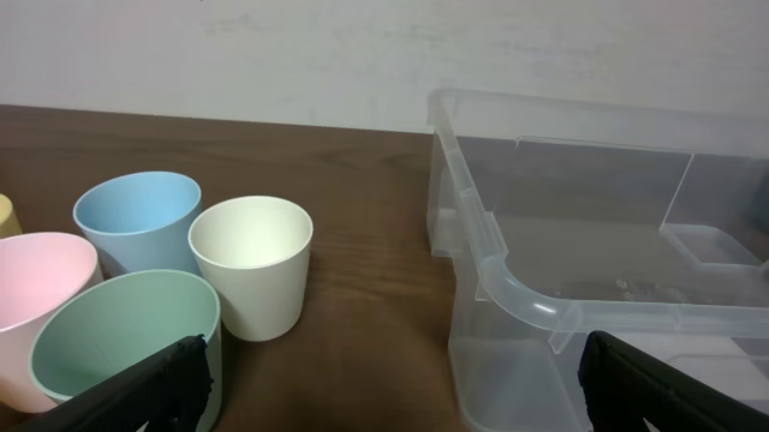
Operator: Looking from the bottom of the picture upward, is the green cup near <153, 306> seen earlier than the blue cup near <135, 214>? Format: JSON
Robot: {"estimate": "yes"}
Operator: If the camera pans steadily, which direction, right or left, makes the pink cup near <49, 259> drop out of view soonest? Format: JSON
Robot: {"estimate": "right"}
